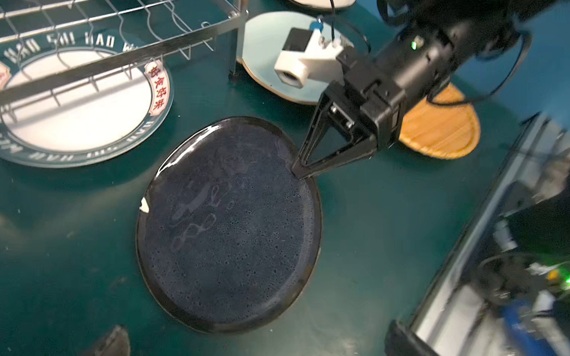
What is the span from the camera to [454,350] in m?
0.256

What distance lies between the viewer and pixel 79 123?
248mm

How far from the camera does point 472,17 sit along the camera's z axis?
0.208m

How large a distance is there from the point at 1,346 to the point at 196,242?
0.153 m

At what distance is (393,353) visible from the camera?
0.086 m

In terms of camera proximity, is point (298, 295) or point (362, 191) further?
point (362, 191)

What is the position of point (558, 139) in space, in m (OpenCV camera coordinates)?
(0.466, -0.062, 0.501)

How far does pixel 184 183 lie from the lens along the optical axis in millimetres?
247

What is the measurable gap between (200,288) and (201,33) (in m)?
0.232

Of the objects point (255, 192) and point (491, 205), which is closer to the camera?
point (255, 192)

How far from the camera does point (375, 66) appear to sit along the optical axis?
0.213 meters

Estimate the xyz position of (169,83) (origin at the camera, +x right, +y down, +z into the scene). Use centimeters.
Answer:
(-13.9, -10.4, 29.1)

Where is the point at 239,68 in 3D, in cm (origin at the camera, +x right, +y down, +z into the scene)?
(-6.4, -13.7, 34.5)

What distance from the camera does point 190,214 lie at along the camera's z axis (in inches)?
9.40

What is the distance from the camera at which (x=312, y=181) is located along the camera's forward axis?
0.290 metres

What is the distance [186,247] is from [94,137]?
0.487 ft

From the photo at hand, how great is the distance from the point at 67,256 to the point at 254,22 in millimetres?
364

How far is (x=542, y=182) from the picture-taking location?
16.72 inches

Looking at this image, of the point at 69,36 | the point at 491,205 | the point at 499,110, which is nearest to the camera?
the point at 69,36

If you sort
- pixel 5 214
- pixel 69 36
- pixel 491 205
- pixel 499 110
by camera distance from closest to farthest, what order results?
pixel 5 214 → pixel 69 36 → pixel 491 205 → pixel 499 110

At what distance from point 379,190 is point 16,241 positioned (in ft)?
1.225

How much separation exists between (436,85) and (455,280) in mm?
196

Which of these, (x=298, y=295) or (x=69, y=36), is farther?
(x=69, y=36)
